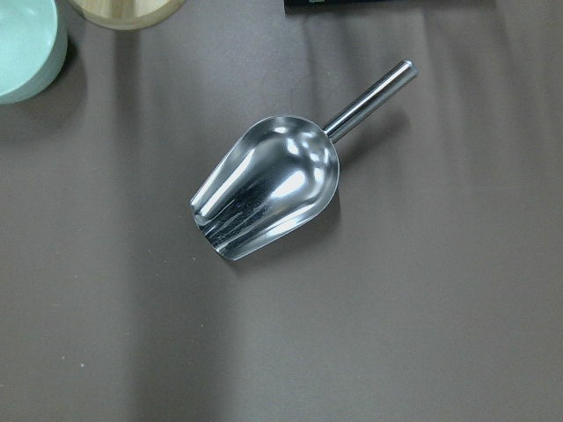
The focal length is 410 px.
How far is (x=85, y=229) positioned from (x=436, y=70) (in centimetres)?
37.1

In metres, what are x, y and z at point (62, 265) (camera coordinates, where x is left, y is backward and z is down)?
(0.209, -0.385, 0.053)

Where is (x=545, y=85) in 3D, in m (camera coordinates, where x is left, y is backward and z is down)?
(-0.253, -0.389, -0.119)

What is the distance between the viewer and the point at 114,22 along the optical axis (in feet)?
1.331

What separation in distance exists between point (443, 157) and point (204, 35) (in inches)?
10.38

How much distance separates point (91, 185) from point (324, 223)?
0.743 ft

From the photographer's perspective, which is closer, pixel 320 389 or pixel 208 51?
pixel 320 389

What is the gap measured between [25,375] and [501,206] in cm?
46.8

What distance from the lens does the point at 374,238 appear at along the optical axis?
1.240ft

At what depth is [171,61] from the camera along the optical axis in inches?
15.97

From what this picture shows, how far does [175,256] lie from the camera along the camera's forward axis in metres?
0.382

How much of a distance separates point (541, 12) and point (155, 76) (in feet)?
1.270

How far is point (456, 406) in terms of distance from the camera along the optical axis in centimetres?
35.8

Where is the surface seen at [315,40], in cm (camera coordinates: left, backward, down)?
(-3.2, -40.3, -16.8)

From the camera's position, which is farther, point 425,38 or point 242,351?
point 425,38

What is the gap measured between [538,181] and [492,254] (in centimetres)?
8.2

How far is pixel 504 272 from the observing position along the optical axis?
0.370 m

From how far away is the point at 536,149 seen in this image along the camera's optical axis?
38.2 centimetres

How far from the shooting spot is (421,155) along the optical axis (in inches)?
15.18

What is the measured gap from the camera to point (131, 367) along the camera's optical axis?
37.2 centimetres

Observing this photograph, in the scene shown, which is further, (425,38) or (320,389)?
(425,38)
